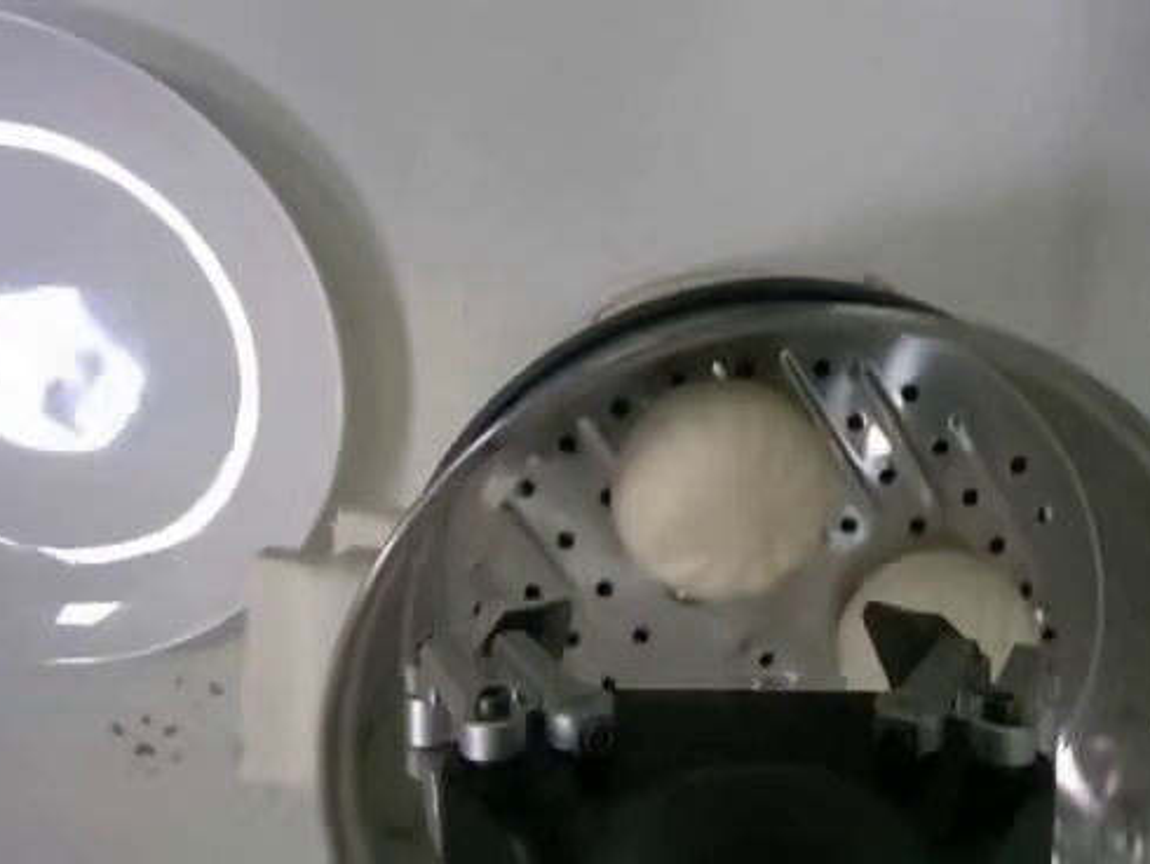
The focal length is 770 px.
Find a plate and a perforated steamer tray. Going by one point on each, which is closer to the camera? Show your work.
Plate: pixel (137, 376), depth ≈ 39.6 cm
Perforated steamer tray: pixel (991, 466), depth ≈ 30.0 cm
Comparison: 30.0 < 39.6
Answer: perforated steamer tray
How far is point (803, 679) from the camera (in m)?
0.32
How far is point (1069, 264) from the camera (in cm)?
42.9
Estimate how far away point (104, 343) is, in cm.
39.1
